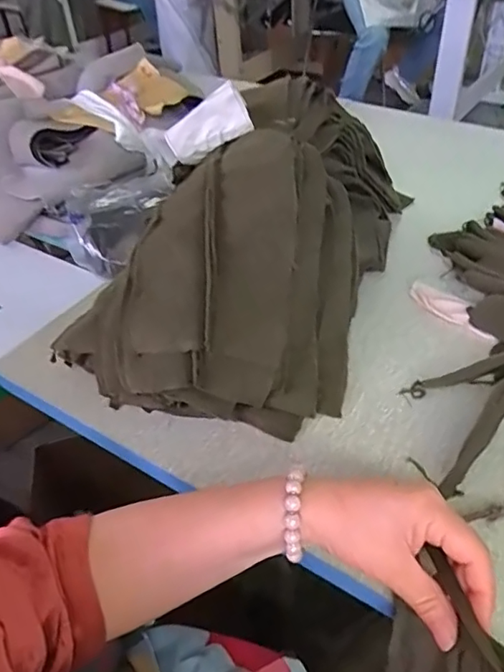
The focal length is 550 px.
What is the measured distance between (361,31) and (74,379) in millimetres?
2381

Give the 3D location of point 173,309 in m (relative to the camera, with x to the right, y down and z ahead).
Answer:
(-0.063, -0.021, 0.438)

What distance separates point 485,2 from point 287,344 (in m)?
2.46

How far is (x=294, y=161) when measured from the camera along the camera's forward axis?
484mm

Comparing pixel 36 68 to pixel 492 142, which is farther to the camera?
pixel 36 68

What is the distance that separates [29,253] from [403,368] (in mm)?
488

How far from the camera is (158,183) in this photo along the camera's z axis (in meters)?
0.70

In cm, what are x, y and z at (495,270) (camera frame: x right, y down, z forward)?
(25.4, -6.9, 56.3)

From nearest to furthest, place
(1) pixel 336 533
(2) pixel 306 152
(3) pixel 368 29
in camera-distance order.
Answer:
1. (1) pixel 336 533
2. (2) pixel 306 152
3. (3) pixel 368 29

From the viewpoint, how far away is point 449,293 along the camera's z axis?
581mm

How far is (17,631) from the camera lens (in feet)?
0.88

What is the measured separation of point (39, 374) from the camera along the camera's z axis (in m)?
0.55

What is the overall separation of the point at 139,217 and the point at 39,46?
1.593 feet

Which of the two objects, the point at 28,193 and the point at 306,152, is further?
the point at 28,193

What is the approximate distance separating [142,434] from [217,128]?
0.30m

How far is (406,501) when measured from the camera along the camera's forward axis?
0.32m

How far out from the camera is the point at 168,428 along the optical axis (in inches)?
18.96

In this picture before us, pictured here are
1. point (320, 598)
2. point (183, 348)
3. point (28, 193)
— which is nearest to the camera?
point (183, 348)

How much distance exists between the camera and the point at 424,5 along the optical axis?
7.927ft

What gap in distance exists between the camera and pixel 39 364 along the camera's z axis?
543 mm

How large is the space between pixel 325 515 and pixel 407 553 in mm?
52

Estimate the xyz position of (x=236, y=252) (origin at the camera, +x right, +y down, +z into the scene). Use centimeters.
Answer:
(-1.3, -7.0, 45.9)

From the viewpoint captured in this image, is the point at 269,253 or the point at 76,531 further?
the point at 269,253
